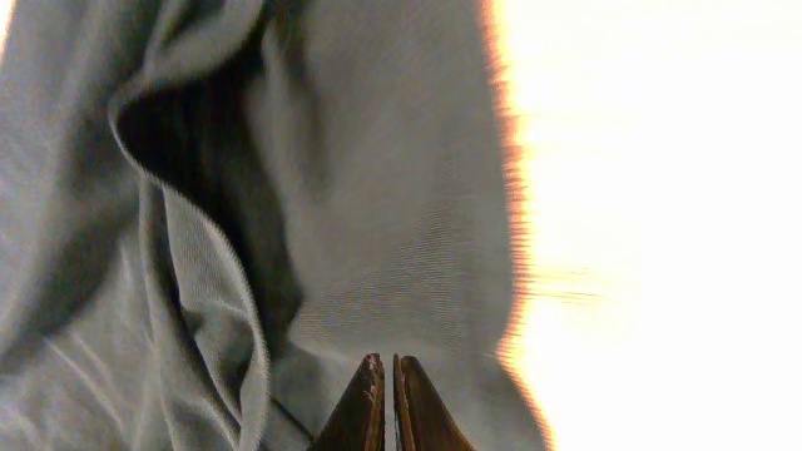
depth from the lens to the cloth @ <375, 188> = 142 millimeters
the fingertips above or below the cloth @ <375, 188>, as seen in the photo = Below
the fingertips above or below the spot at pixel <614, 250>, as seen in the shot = Below
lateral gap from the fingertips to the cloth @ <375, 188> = Left: 8 millimeters
